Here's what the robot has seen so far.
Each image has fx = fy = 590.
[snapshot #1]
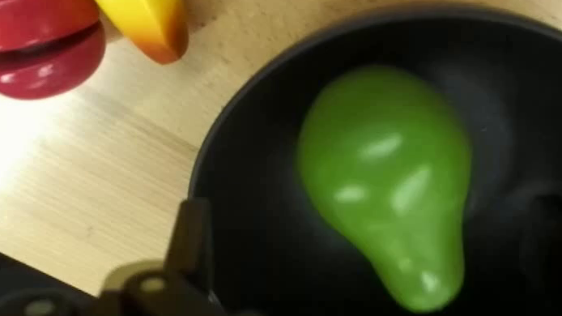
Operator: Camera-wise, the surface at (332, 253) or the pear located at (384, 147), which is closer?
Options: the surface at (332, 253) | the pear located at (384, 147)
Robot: the pear located at (384, 147)
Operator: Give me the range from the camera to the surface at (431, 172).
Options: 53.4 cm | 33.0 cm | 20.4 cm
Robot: 20.4 cm
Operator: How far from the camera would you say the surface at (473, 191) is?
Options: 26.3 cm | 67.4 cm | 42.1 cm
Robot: 26.3 cm
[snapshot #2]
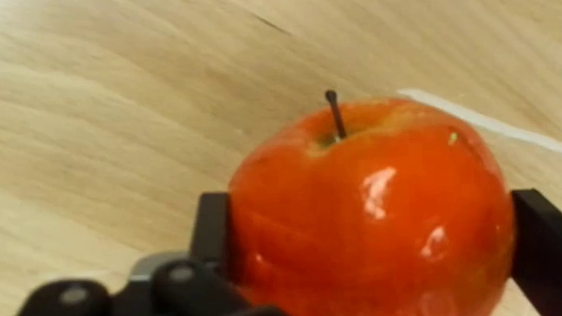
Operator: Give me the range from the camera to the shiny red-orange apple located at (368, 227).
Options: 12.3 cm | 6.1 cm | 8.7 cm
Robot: 12.3 cm
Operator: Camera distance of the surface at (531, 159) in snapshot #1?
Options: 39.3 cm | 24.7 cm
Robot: 24.7 cm
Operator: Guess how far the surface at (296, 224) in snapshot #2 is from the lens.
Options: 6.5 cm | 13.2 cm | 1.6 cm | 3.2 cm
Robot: 13.2 cm
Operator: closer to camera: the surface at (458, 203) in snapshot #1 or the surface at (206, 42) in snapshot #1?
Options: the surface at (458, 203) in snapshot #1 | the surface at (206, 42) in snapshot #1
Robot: the surface at (458, 203) in snapshot #1
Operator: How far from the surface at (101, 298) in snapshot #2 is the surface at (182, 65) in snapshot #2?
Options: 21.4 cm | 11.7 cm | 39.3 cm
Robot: 11.7 cm
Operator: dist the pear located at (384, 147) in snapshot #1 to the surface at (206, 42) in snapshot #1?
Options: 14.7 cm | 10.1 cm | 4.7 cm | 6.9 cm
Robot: 10.1 cm
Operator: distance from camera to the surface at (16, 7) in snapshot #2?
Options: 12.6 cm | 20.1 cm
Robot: 20.1 cm
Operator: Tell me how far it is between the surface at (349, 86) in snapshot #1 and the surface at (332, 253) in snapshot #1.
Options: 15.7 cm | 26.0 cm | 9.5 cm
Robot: 9.5 cm
